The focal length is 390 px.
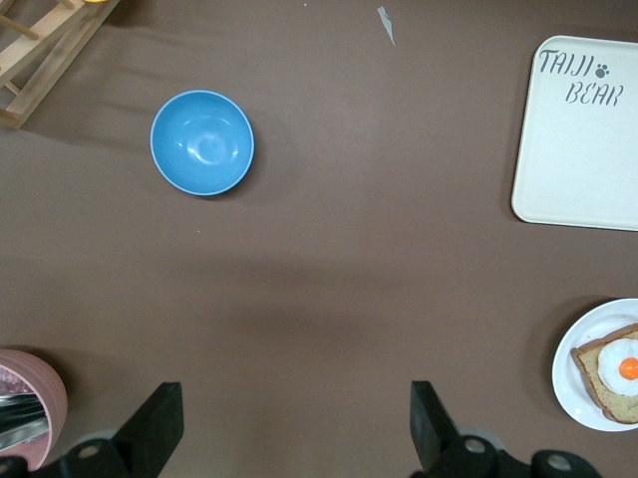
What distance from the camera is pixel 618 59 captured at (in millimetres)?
550

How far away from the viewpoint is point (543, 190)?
576 mm

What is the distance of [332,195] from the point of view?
0.57 m

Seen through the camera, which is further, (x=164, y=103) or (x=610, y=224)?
(x=610, y=224)

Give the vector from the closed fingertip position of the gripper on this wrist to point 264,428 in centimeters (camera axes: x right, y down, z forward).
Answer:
(-8.3, 23.7, 45.7)

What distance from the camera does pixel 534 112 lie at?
0.56m

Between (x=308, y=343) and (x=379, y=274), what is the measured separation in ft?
0.50

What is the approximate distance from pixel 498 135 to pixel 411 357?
0.36 metres

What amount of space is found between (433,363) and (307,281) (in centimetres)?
24.2

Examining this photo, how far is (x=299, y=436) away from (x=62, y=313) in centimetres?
41.7

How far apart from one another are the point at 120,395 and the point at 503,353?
2.018ft

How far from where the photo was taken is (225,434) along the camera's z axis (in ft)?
2.04

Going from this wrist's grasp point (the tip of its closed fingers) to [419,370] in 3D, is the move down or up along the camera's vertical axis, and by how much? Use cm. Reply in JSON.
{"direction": "down", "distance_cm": 14.1}

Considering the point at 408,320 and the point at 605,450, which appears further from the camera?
the point at 605,450

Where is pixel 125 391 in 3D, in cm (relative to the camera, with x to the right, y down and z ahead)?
(-31.2, 23.4, 60.5)

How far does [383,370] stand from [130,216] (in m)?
0.45

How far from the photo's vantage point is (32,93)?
520mm

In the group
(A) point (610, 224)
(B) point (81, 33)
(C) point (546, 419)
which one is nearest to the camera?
(B) point (81, 33)

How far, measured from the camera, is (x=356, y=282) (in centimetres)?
59.0

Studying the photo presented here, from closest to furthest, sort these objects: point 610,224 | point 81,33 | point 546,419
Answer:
point 81,33
point 610,224
point 546,419

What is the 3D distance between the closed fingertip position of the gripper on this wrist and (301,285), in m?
0.42

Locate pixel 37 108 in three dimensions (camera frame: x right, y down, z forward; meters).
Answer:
(-0.399, -0.190, 0.536)

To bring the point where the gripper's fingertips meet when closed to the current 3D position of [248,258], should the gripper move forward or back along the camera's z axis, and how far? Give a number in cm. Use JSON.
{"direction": "forward", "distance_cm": 41.5}

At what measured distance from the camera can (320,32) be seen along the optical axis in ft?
1.75

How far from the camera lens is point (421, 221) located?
57.9cm

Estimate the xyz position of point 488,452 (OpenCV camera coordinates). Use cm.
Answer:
(4.4, 5.5, 10.0)

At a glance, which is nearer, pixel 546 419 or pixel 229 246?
pixel 229 246
